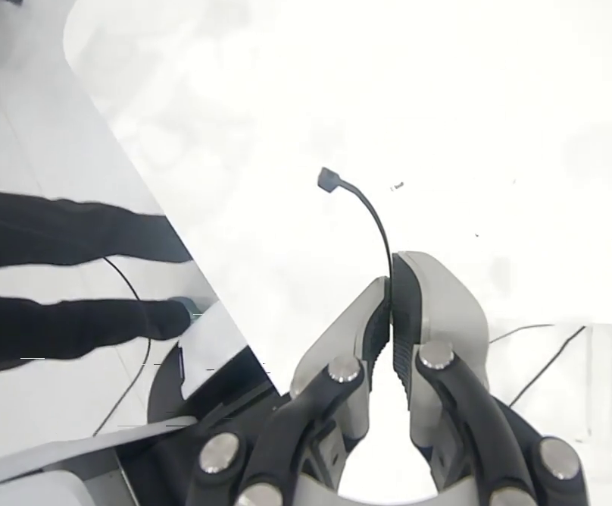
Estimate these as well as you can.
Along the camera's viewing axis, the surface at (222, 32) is fifteen inches out.
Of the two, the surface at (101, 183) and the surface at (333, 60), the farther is the surface at (101, 183).
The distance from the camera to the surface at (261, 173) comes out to fourteen inches.
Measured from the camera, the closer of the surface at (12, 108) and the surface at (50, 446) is the surface at (50, 446).
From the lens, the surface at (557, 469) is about two inches away.
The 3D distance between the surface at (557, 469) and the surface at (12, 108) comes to one hundred five inches.
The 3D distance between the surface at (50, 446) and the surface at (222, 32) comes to twenty-one inches.
